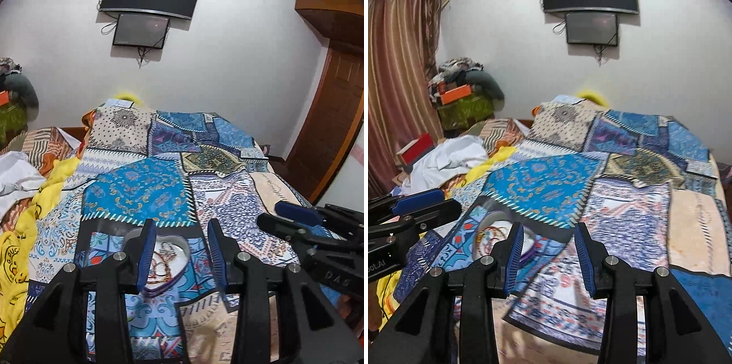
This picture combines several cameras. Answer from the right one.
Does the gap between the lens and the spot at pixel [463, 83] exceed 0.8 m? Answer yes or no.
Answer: Yes.
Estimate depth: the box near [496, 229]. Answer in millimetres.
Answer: Approximately 265 mm.
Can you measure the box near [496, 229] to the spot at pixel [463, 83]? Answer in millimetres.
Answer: Roughly 1535 mm in a straight line.
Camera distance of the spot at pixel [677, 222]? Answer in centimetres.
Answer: Close to 24.1 cm.
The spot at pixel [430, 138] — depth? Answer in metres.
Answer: I'd say 1.000 m.
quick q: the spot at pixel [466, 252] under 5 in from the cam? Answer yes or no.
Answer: No.
